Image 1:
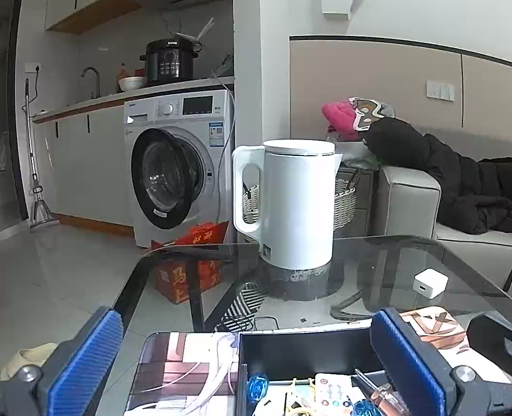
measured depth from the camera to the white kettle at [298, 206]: 507mm
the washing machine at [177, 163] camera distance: 1267mm
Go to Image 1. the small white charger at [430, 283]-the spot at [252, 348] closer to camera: The spot at [252, 348]
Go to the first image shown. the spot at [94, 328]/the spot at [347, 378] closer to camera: The spot at [94, 328]
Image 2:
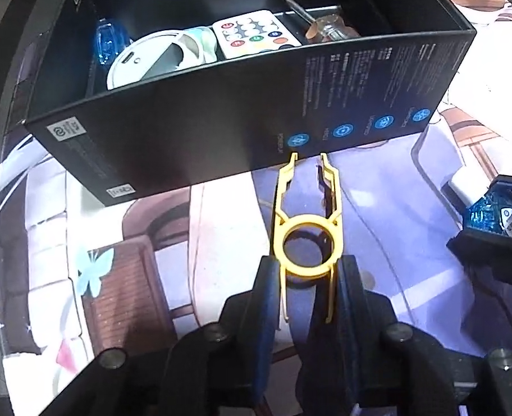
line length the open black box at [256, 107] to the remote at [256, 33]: 87mm
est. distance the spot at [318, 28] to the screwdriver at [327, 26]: 5mm
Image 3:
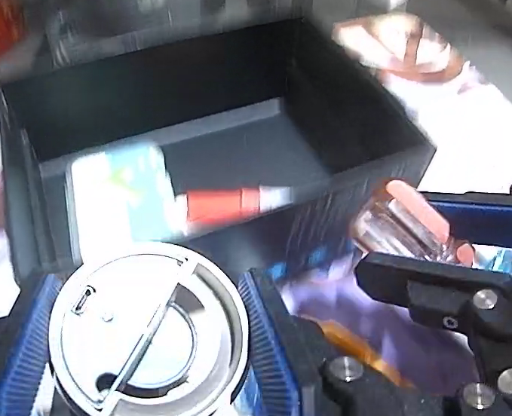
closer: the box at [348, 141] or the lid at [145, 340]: The lid
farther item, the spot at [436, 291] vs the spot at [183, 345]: The spot at [436, 291]
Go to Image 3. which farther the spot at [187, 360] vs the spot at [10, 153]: The spot at [10, 153]
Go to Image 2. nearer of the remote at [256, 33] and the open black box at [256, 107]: The open black box
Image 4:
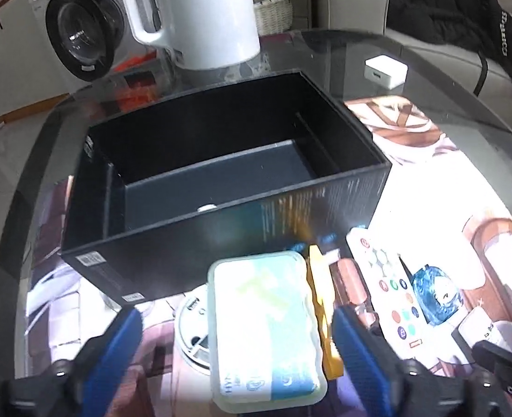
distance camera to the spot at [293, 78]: 205mm
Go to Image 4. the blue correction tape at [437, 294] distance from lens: 143mm
